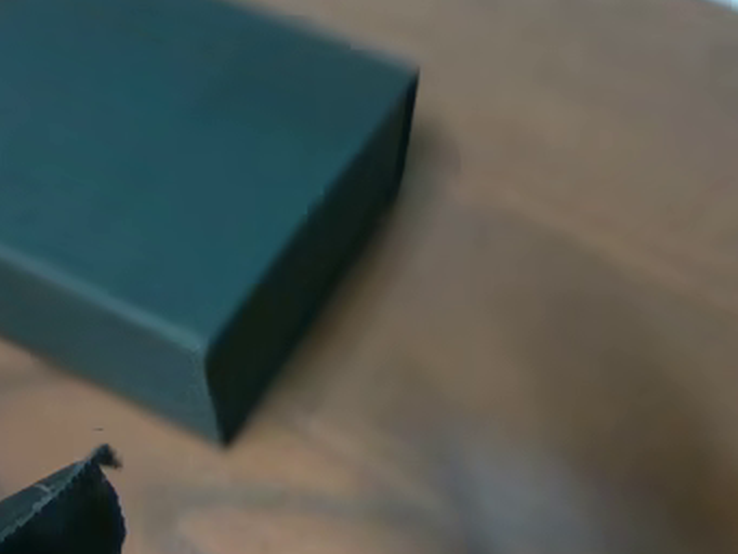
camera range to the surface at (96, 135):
294 millimeters
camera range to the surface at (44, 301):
267 millimeters
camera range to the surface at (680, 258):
389 millimeters
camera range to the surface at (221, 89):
318 millimeters
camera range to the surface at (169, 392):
277 millimeters
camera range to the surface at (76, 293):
251 millimeters
